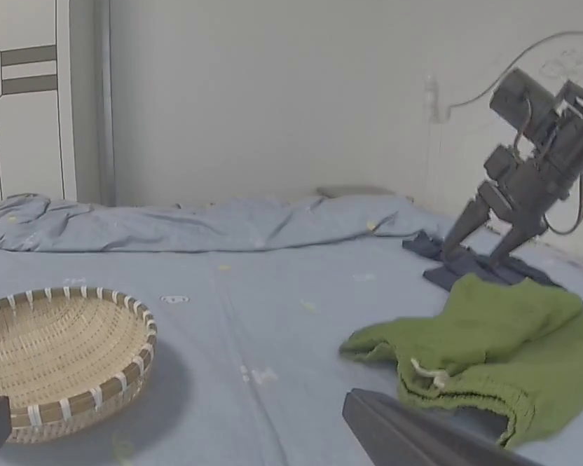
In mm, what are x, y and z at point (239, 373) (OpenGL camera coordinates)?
(-58, -177, -443)

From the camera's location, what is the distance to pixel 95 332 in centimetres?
44.1

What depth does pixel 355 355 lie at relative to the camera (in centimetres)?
50.8

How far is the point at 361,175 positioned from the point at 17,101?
5.924ft

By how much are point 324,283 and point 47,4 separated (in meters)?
1.391

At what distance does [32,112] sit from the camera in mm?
1101

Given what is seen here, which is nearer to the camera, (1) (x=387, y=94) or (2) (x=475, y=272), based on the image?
(2) (x=475, y=272)

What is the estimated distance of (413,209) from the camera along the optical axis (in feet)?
4.176

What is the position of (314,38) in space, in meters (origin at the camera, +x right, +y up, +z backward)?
(0.172, 1.039, -1.869)

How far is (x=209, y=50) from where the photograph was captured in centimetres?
171.5

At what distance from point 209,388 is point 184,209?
0.897 metres

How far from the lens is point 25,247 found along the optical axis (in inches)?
29.72

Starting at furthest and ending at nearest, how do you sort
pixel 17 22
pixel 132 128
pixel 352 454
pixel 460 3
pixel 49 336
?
pixel 132 128
pixel 460 3
pixel 17 22
pixel 49 336
pixel 352 454

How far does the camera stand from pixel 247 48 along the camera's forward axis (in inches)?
69.80

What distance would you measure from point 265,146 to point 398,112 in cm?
71.4

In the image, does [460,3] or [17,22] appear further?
[460,3]

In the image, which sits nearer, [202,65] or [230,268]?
[230,268]

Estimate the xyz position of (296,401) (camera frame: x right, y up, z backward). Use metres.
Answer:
(0.014, -0.193, -0.406)

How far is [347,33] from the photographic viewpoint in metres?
1.918

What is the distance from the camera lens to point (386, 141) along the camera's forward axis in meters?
2.012

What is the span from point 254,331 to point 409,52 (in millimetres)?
1705

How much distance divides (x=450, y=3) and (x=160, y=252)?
1.531 metres

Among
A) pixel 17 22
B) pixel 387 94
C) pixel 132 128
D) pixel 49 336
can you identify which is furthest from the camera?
pixel 387 94
